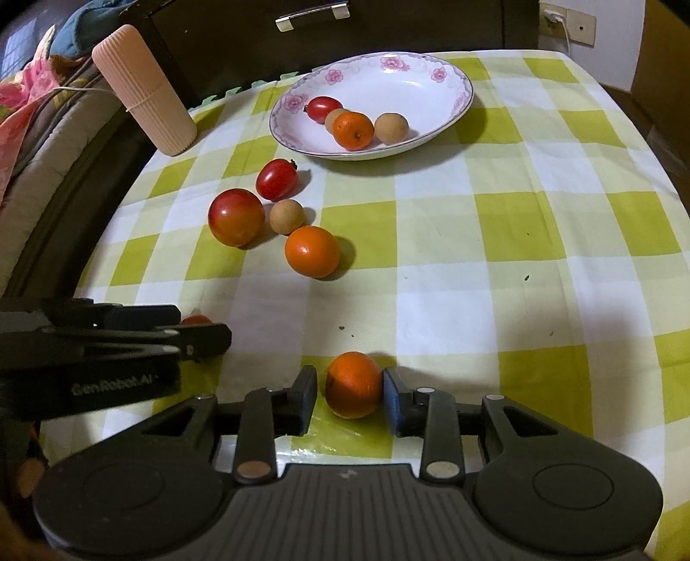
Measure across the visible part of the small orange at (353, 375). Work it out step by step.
Physical size ≈ 2.9 cm
Opposite edges: (352, 419), (355, 351)
Size in the image = sqrt((355 - 352)^2 + (419 - 351)^2) = 68 px
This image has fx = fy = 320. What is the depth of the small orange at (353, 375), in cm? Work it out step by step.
Depth = focal length * physical size / size in the image = 320 * 2.9 / 68 = 13.6 cm
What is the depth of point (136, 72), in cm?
21.8
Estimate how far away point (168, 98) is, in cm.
27.3
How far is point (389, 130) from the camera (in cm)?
21.8
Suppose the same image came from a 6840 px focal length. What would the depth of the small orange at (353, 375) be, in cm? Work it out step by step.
Depth = focal length * physical size / size in the image = 6840 * 2.9 / 68 = 291.7 cm
